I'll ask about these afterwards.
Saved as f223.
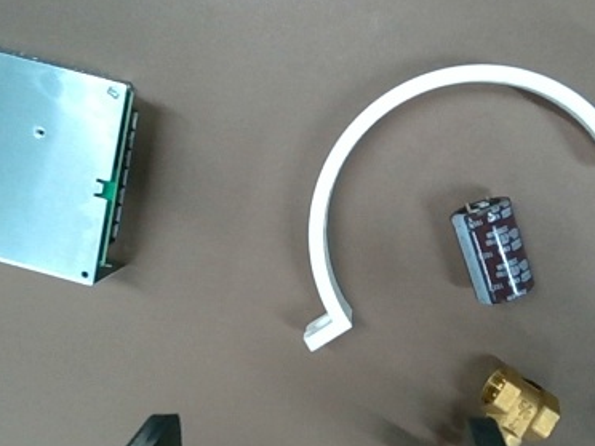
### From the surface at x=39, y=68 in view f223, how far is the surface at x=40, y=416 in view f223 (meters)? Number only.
0.200

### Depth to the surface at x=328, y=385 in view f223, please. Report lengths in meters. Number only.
0.340

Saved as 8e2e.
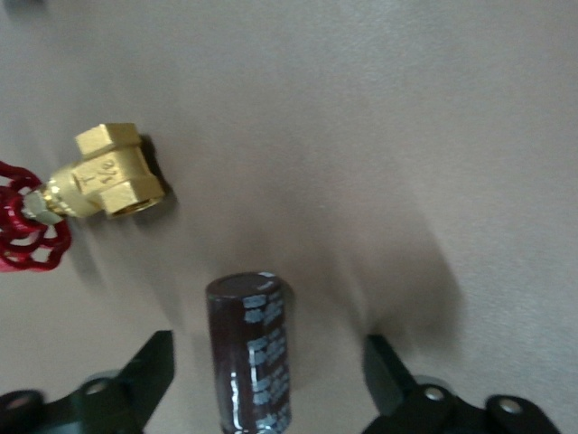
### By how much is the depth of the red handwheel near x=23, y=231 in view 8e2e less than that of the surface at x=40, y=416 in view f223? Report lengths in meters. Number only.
0.222

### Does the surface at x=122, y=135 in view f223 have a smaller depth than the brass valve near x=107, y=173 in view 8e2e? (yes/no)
No

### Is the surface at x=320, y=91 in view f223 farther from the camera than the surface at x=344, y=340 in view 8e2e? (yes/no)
Yes

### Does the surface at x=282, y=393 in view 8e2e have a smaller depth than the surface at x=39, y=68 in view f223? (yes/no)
Yes

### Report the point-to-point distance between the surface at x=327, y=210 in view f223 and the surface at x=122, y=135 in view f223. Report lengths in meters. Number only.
0.104

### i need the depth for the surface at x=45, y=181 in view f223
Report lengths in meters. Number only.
0.302

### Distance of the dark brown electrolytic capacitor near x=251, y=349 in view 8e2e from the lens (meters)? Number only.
0.128

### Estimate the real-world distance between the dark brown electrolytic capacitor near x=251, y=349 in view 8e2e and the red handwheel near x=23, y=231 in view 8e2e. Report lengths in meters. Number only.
0.111

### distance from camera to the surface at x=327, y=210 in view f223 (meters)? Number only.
0.316

